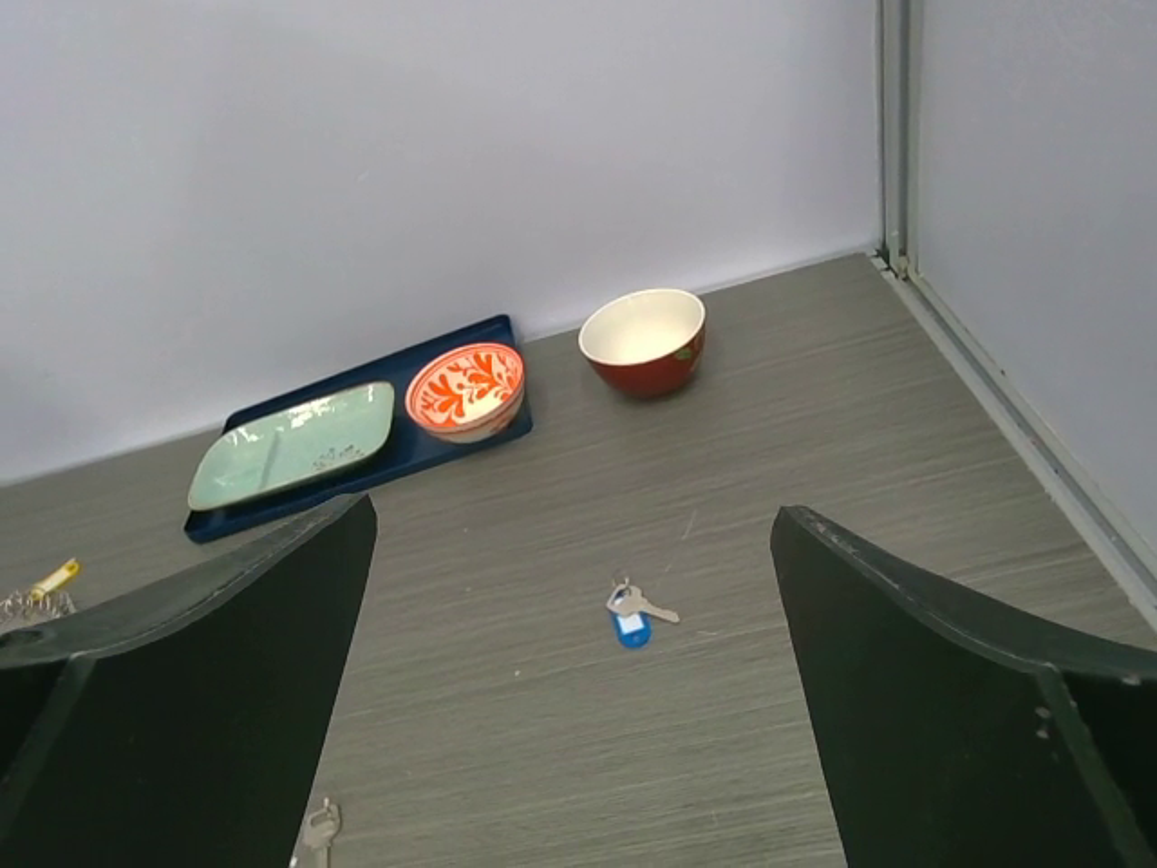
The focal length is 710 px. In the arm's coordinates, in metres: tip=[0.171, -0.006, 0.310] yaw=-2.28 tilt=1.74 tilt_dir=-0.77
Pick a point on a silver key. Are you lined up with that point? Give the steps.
Silver key: pixel (322, 823)
Where the gripper would land if lowered straight down: below the picture
Gap right in the picture ≈ -0.256 m
Gap up in the picture ≈ 0.074 m
Picture right, in the arm's axes = (cos(yaw), sin(yaw)) = (cos(-2.28), sin(-2.28)) = (-0.651, -0.759)
Picture up, in the arm's axes = (-sin(yaw), cos(yaw)) = (0.759, -0.651)
Move = gap right × picture right + gap up × picture up = -0.256 × (-0.651, -0.759) + 0.074 × (0.759, -0.651) = (0.223, 0.146) m
Goal = tip + move = (0.171, -0.006) + (0.223, 0.146) = (0.394, 0.140) m
Distance to move = √(0.223² + 0.146²) = 0.267 m
Lined up (within 0.02 m)? 0.267 ≥ 0.02, so no
